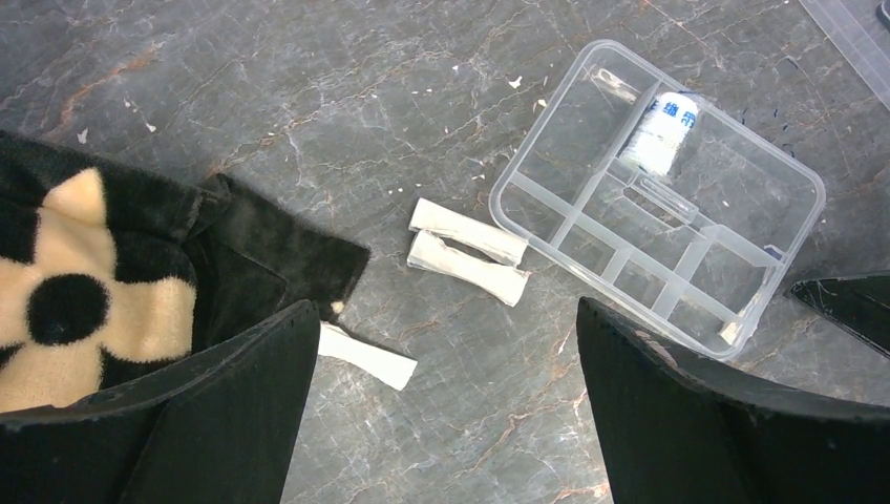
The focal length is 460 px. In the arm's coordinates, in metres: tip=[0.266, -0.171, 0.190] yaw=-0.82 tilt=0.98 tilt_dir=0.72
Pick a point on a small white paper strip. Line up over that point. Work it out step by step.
Small white paper strip: at (433, 256)
Going straight down, the gripper lands at: (437, 302)
Offset right in the picture: about -0.002 m
Offset up in the picture: about 0.032 m
Picture right, in the arm's axes = (cos(yaw), sin(yaw)) = (cos(-0.82), sin(-0.82)) = (0.682, -0.731)
Picture up, in the arm's axes = (-sin(yaw), cos(yaw)) = (0.731, 0.682)
Move = offset right * picture right + offset up * picture up = -0.002 * (0.682, -0.731) + 0.032 * (0.731, 0.682) = (0.022, 0.023) m
New position = tip + move = (0.266, -0.171) + (0.022, 0.023) = (0.288, -0.148) m
Distance to move = sqrt(0.022^2 + 0.023^2) = 0.032 m
Lined up before the move (within 0.02 m)? 0.032 >= 0.02, so no
